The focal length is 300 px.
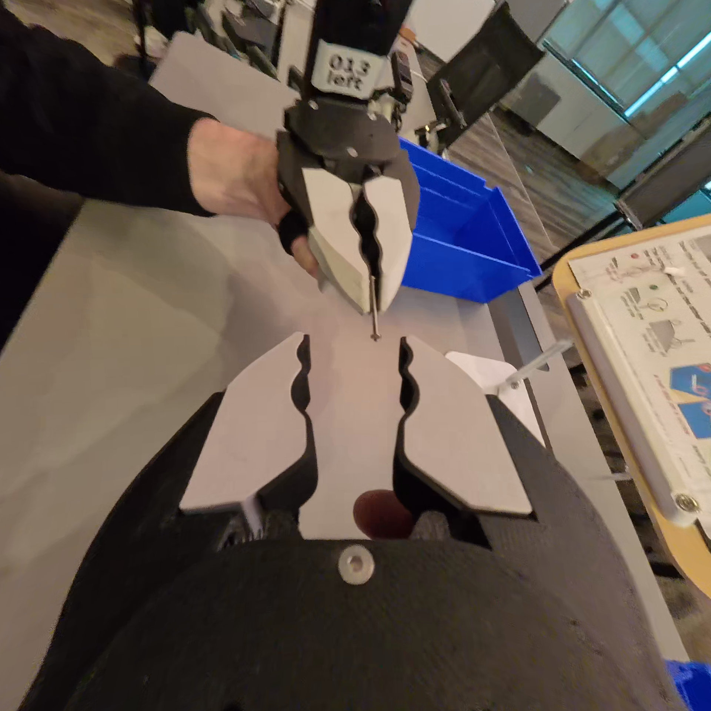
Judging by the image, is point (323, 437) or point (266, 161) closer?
point (266, 161)

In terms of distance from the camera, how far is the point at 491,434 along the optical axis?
8.0 cm

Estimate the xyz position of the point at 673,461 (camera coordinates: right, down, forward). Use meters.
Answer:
(0.250, 0.083, 0.235)

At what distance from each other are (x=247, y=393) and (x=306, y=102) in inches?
7.77

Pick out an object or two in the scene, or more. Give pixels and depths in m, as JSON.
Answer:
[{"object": "screw", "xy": [374, 313], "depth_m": 0.167}, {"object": "instruction board", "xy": [631, 365], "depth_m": 0.275}]

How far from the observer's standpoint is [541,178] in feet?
12.963

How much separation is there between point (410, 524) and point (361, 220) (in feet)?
0.627

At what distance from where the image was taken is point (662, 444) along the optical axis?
0.757 ft

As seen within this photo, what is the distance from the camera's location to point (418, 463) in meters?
0.072

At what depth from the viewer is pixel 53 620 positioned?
0.177m

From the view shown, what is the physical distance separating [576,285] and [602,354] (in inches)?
3.65

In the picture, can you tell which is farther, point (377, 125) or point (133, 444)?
point (133, 444)

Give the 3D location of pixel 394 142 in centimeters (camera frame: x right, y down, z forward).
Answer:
(2.6, -14.2, 19.9)

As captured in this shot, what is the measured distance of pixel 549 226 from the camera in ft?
10.640

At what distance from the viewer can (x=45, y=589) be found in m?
0.180

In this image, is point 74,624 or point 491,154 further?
point 491,154

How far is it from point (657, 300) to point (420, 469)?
0.367 m

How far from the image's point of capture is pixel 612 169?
496.7cm
